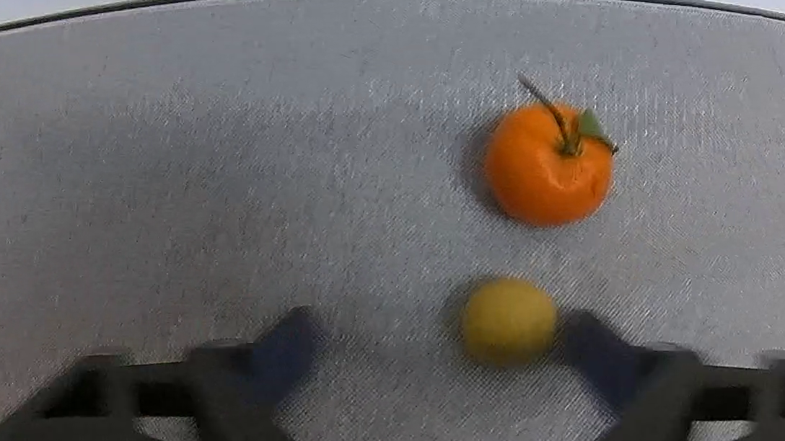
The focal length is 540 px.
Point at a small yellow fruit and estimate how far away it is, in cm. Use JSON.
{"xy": [511, 317], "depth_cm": 14.5}
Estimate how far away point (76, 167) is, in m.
0.169
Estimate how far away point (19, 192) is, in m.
0.162
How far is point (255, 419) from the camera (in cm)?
7.2
